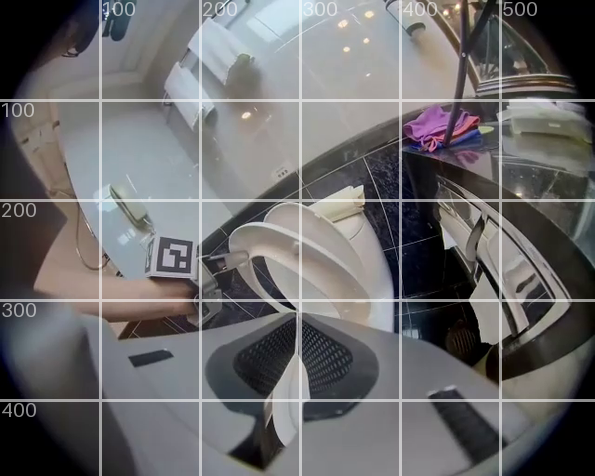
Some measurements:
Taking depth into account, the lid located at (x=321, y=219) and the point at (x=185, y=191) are 665 mm apart.
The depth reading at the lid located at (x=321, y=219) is 359 mm.
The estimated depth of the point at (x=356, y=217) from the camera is 430 mm.
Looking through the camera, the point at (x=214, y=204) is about 672 mm away.
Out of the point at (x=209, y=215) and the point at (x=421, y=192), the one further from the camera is the point at (x=209, y=215).
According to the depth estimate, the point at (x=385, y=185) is 424 mm from the camera.
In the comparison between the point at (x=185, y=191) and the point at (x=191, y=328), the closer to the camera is the point at (x=191, y=328).
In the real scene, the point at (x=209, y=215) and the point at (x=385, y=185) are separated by 787 mm, point to point.
